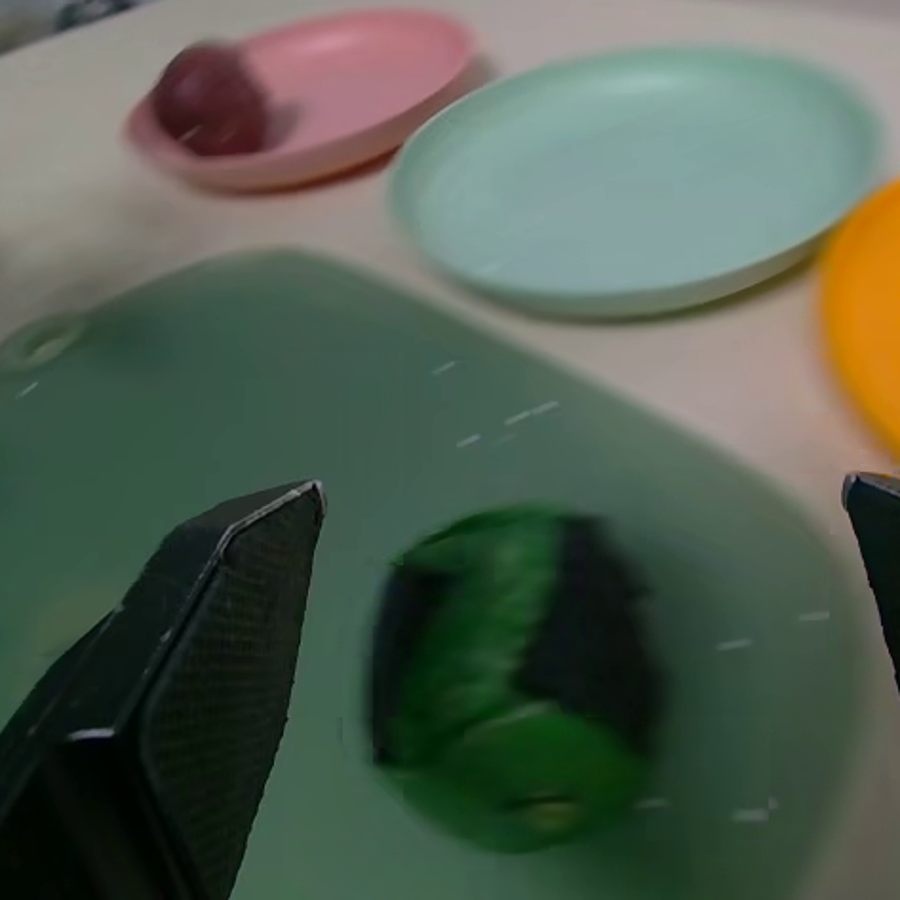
(1) How much is the width of the green fruit at x=516, y=674? Use cm. Format: JSON
Solution: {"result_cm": 5.1}
